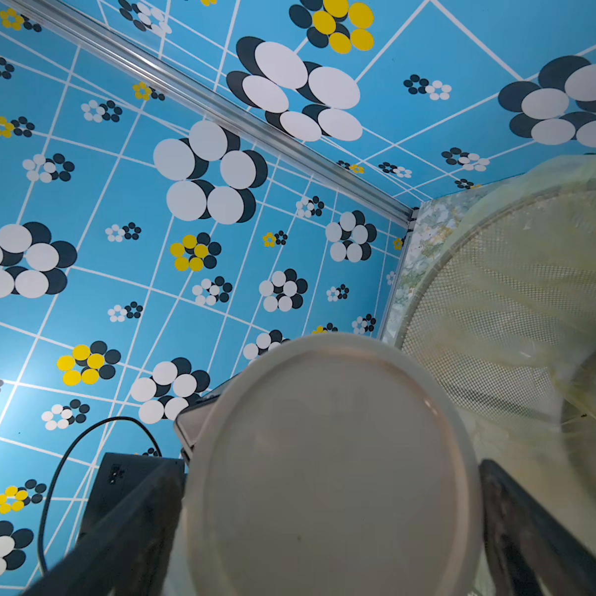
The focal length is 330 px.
the yellow bag located at (595, 248) left-right relation to gripper - right
end effector to the yellow bag located at (595, 248) axial - 18 centimeters
